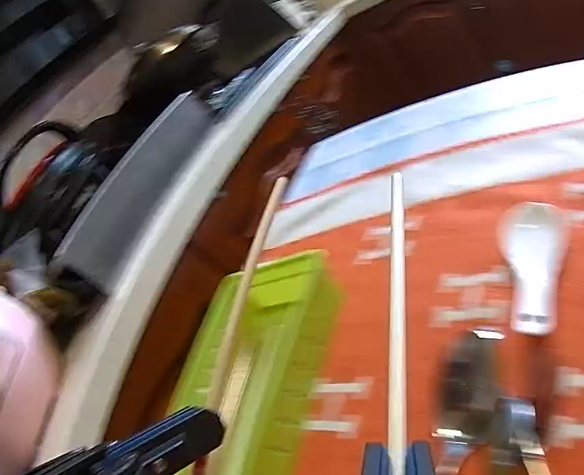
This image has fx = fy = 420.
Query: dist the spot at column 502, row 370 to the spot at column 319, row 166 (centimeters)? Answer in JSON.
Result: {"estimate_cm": 40.4}
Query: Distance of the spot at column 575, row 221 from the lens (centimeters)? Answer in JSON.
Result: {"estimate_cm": 23.0}
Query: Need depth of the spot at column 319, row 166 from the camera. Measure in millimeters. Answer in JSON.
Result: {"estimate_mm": 559}
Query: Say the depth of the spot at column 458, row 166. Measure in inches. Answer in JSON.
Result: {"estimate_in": 13.9}
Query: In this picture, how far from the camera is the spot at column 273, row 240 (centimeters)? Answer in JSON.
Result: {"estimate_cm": 48.7}
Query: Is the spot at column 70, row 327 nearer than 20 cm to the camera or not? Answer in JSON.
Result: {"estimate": false}
